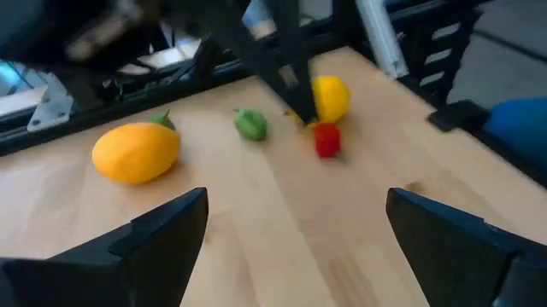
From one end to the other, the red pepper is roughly 1.3 inches.
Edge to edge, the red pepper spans 0.9 inches.
